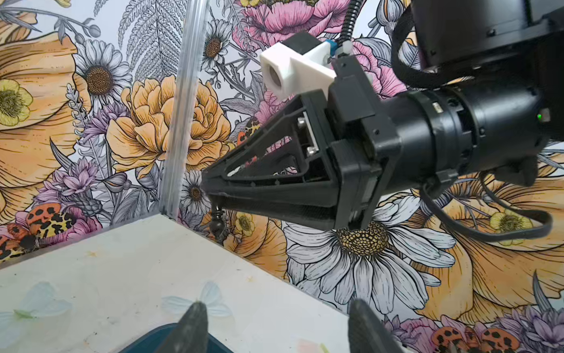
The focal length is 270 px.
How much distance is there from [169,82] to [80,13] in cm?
23.0

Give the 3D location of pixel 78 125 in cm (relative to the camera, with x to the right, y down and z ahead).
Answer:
(-39.1, -9.3, 51.5)

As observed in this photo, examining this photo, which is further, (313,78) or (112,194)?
(112,194)

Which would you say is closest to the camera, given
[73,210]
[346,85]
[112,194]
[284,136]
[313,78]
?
[346,85]

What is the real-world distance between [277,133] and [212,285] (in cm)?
43.9

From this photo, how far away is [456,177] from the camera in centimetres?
15.9

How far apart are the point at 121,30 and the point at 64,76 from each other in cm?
14.0

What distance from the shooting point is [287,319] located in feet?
1.633

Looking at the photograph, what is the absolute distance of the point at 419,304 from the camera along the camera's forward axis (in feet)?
1.845

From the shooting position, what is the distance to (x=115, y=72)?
54.6 centimetres

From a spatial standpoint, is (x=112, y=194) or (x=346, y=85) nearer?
(x=346, y=85)

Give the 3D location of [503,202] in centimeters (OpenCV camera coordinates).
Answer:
(38.0, 4.1, 47.1)

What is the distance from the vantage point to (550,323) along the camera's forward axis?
477 millimetres

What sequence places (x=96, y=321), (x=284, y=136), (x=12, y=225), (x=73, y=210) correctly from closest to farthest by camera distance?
(x=284, y=136), (x=96, y=321), (x=12, y=225), (x=73, y=210)

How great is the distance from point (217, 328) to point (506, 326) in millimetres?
510

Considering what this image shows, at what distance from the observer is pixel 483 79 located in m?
0.163

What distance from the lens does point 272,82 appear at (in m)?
0.227

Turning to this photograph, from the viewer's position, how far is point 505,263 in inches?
19.29

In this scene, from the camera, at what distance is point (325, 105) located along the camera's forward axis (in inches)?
6.38

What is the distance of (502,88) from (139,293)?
536 millimetres

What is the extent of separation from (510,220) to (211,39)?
2.358 ft

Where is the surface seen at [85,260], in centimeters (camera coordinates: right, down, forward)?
(-36.3, 14.4, 50.6)

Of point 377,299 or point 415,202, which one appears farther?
point 377,299
